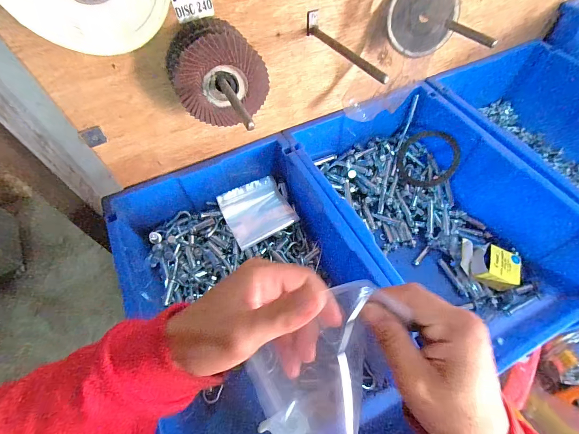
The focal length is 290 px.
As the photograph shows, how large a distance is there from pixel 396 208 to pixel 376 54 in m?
0.270

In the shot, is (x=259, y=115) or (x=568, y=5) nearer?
(x=259, y=115)

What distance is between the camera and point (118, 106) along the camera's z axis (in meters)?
0.347

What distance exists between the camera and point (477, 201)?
1.744 feet

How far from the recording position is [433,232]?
1.759 ft

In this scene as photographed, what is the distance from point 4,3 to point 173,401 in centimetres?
28.8

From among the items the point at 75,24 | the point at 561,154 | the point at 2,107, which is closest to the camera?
the point at 75,24

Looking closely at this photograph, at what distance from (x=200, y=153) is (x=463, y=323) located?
40.3 cm

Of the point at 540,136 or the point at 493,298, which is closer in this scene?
the point at 493,298

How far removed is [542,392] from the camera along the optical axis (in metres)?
0.550

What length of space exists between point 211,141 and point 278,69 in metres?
0.143

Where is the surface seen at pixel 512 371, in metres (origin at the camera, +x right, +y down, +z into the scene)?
(0.422, 0.292, 0.553)

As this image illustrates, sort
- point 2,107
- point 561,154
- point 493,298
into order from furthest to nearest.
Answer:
point 561,154, point 493,298, point 2,107

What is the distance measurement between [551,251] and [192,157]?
57.5 centimetres

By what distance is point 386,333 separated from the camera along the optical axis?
21.6cm

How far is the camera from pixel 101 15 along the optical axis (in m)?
0.186

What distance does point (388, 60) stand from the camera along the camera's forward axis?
0.424 meters

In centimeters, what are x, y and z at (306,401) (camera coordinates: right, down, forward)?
(1.3, 14.4, 22.9)

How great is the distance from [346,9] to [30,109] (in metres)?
0.392

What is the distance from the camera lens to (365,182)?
56.2 cm

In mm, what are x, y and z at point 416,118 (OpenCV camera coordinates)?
(246, -191, 568)

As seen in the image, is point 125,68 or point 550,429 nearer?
point 125,68

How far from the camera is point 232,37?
0.951ft
